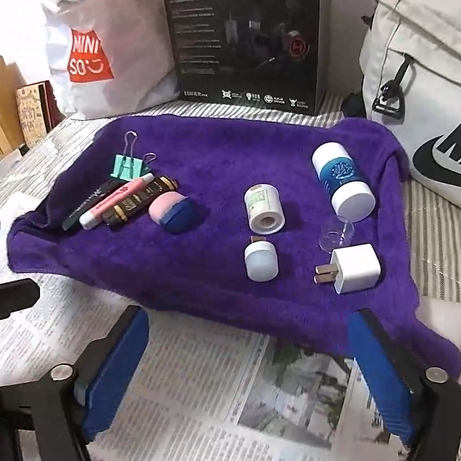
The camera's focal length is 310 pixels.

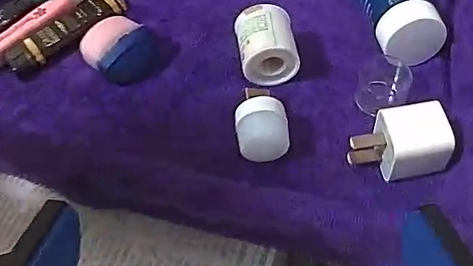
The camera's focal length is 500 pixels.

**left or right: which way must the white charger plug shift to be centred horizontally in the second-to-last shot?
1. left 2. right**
1.

